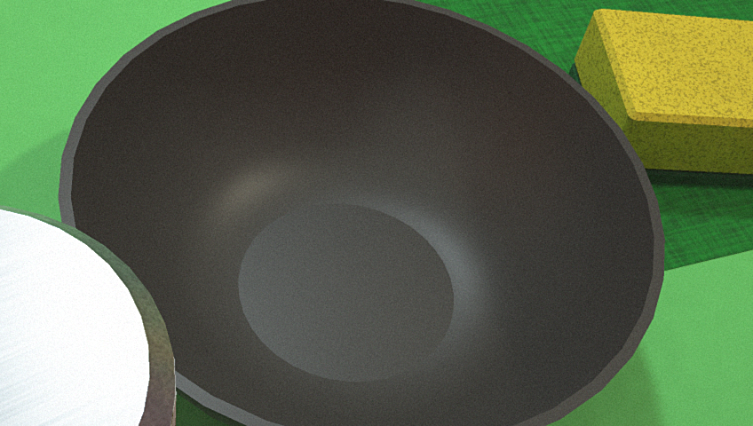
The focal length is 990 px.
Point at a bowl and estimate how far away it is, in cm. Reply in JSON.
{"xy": [368, 216], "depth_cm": 32.0}
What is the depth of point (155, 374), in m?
0.154
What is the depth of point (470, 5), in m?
0.406
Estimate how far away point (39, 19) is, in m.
0.360
